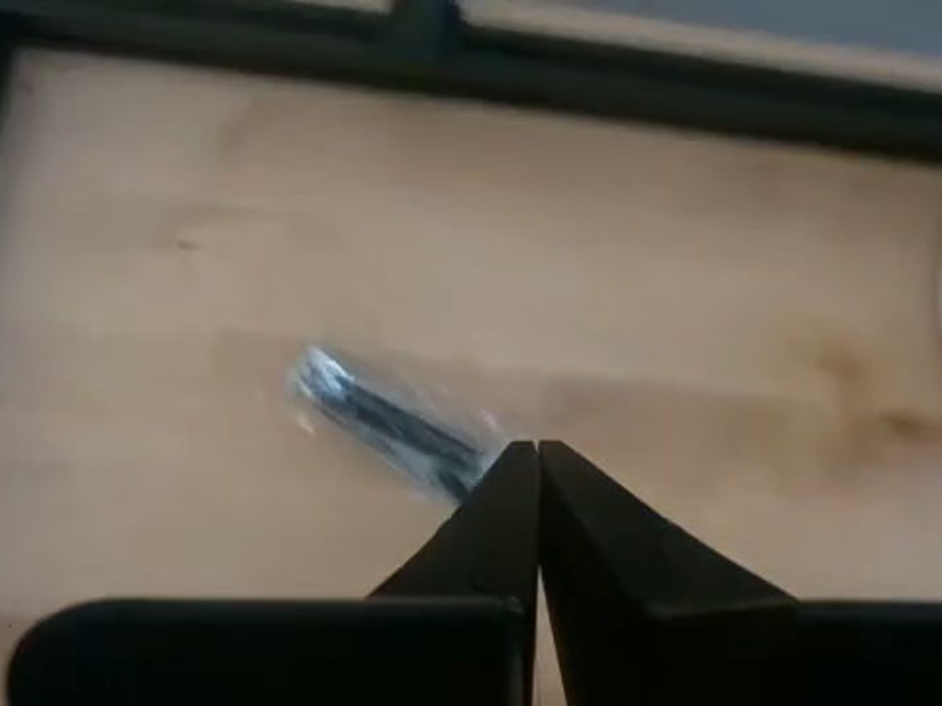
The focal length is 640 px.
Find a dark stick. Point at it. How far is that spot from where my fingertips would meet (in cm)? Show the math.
Where the fingertips would meet: pixel (546, 470), depth ≈ 11.0 cm
Dark stick: pixel (381, 416), depth ≈ 20.8 cm
Ahead = object depth - fingertip depth = 20.8 - 11.0 = 9.8 cm
Right of the fingertips ≈ -4.5 cm
Down from the fingertips ≈ 0.0 cm
Total distance = √(ahead² + right² + down²) = √(9.8² + (-4.5)² + 0.0²) = 10.8 cm
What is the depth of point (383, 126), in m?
0.230
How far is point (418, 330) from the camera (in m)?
0.215
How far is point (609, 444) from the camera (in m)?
0.211
